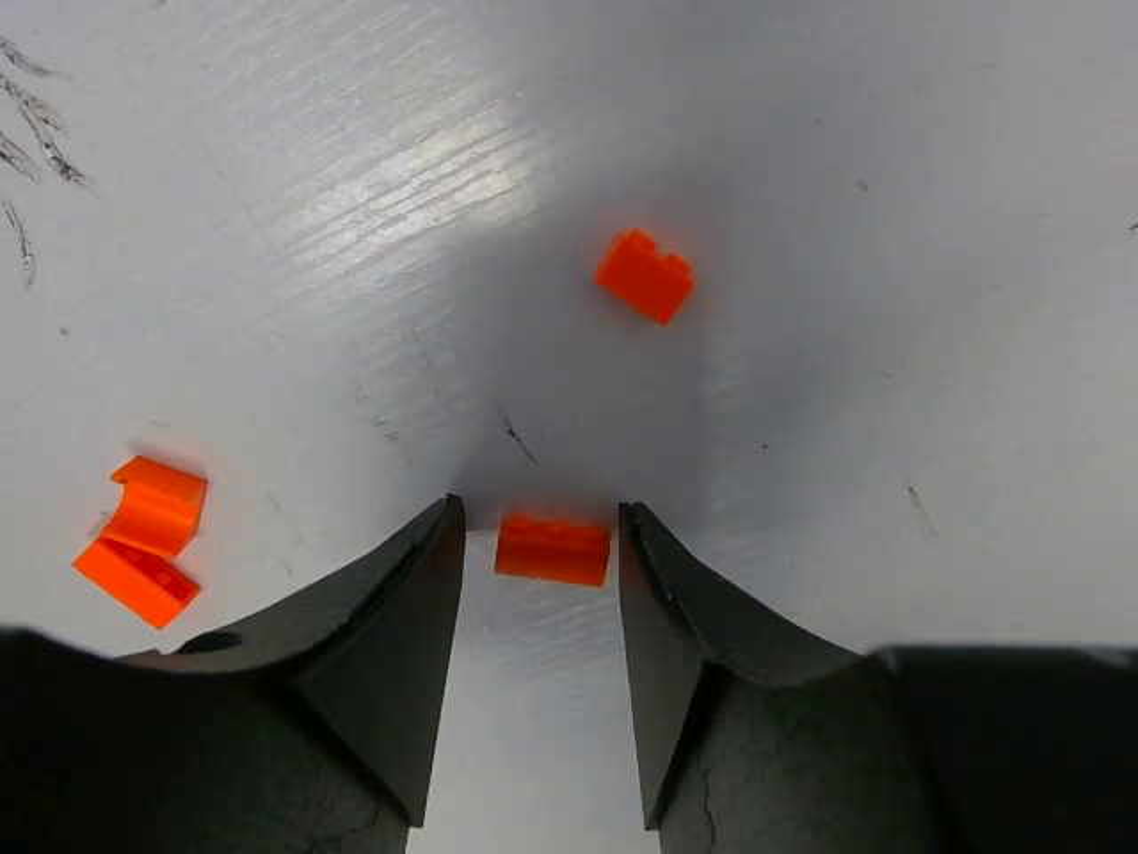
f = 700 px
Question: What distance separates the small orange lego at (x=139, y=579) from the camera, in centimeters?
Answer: Depth: 15.3 cm.

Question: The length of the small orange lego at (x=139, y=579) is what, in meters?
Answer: I'd say 0.023 m.

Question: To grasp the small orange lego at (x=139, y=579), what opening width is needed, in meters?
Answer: 0.012 m, roughly.

